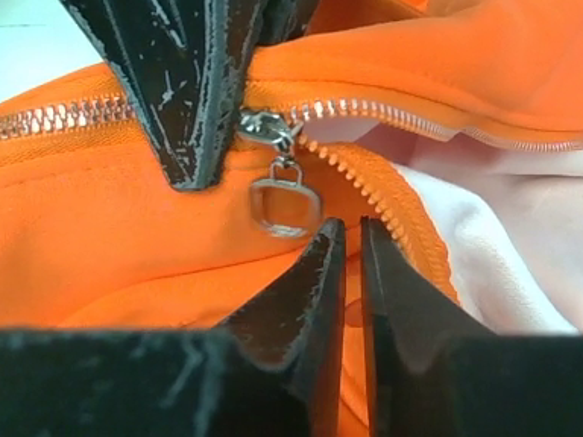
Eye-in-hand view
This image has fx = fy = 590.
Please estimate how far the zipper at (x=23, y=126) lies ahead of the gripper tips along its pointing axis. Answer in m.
Still 0.010 metres.
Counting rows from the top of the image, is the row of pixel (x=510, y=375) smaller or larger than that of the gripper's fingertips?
The row number is larger for pixel (x=510, y=375).
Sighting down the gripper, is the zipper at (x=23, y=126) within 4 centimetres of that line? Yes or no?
No
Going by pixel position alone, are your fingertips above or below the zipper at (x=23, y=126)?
In the photo, the fingertips are below the zipper at (x=23, y=126).
